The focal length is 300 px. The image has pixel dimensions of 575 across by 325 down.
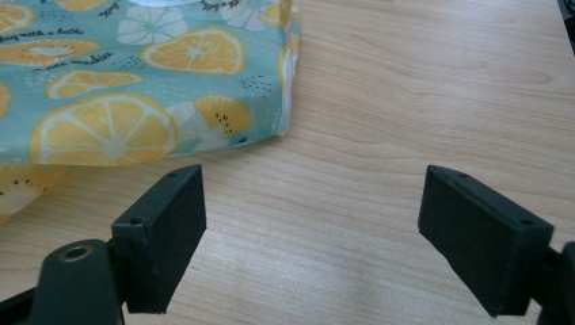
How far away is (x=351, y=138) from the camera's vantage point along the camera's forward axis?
0.17 meters

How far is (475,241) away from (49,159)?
156 millimetres

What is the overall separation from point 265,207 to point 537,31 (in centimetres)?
25.2

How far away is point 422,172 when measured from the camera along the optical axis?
16.1cm

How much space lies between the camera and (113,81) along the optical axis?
0.14m

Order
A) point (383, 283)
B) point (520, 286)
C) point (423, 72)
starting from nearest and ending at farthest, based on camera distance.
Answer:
point (520, 286) < point (383, 283) < point (423, 72)

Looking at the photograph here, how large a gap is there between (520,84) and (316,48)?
14.0 centimetres

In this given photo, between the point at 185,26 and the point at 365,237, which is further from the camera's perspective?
the point at 185,26

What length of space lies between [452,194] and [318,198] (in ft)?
0.26

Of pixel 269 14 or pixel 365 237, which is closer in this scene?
pixel 365 237

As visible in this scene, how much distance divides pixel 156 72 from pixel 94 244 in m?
0.11

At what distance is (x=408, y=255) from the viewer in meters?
0.14

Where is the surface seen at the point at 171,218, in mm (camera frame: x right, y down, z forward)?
(-29, 14, 73)

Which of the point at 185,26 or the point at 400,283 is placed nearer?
the point at 400,283

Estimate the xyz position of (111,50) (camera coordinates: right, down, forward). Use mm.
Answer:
(-98, -62, 163)

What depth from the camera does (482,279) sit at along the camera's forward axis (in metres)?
0.07

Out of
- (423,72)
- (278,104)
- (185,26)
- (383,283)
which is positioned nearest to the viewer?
(383,283)

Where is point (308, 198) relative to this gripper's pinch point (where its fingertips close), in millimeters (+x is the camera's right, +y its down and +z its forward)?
(2, 12, 40)

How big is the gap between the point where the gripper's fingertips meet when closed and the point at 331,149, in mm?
60

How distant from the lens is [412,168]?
0.16m

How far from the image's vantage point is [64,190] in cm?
15.3

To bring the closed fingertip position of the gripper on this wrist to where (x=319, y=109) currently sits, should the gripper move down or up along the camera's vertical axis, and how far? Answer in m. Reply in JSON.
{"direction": "up", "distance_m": 0.040}

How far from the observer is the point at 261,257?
0.14m

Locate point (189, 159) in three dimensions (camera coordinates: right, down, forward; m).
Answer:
(-0.054, -0.002, 0.164)

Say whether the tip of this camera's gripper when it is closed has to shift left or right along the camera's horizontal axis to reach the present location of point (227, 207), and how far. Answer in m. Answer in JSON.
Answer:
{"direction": "left", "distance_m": 0.039}

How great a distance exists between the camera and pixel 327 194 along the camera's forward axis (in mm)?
153
